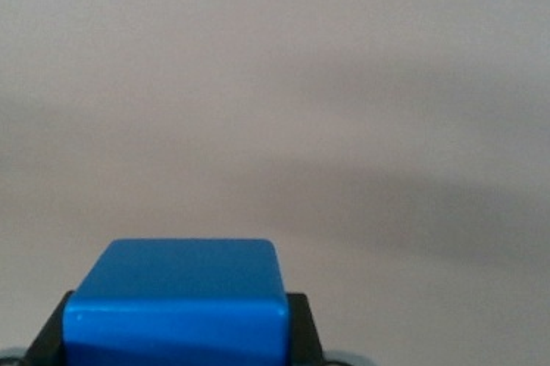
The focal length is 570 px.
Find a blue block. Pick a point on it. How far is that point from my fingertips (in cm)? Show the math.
Where the fingertips would meet: pixel (189, 324), depth ≈ 16.4 cm
Blue block: pixel (175, 324), depth ≈ 12.5 cm
Forward = object depth − fingertip depth = 12.5 − 16.4 = -3.9 cm
Right of the fingertips ≈ -0.1 cm
Down from the fingertips ≈ -1.4 cm
Total distance = √(forward² + right² + down²) = √((-3.9)² + (-0.1)² + (-1.4)²) = 4.1 cm
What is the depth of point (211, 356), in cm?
12.5
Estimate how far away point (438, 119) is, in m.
0.382
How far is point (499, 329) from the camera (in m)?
0.416
